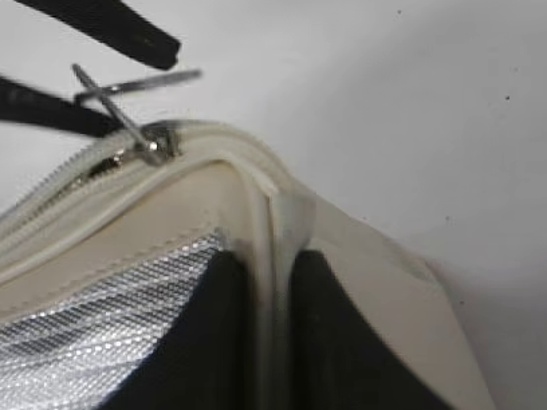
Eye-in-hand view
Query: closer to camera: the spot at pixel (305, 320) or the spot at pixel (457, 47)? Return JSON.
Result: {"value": "spot at pixel (305, 320)"}
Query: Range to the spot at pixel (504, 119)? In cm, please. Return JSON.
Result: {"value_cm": 24.0}
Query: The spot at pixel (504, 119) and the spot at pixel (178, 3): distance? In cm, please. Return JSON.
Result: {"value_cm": 17.4}
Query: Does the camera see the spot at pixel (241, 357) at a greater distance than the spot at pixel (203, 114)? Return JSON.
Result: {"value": false}
